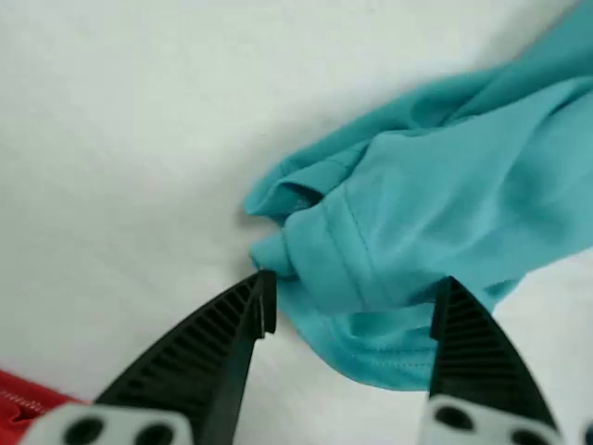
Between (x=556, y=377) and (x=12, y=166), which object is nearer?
(x=12, y=166)

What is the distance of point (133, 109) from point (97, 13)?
0.032 m

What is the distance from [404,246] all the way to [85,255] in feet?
0.417

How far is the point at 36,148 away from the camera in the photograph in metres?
0.154

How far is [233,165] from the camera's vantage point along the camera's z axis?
15.7cm

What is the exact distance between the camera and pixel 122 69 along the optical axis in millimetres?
144

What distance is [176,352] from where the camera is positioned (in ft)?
0.307

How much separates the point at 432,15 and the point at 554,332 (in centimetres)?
14.9

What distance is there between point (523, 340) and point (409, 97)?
12.8cm

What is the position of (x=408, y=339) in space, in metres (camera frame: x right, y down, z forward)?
(0.046, 0.049, 0.173)

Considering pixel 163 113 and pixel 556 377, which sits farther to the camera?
pixel 556 377

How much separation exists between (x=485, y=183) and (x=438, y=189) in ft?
0.043

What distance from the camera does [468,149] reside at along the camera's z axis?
12.3 centimetres

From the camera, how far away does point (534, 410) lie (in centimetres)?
7.7

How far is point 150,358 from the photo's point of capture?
91 mm

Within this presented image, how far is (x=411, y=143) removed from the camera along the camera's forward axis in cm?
12.9

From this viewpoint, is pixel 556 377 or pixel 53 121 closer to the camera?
pixel 53 121

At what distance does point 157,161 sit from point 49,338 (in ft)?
0.331

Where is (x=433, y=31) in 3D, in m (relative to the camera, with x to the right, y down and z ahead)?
(0.045, -0.063, 0.139)

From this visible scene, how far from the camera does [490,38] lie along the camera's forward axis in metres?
0.140

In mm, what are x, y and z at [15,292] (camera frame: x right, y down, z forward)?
(-120, 30, 179)
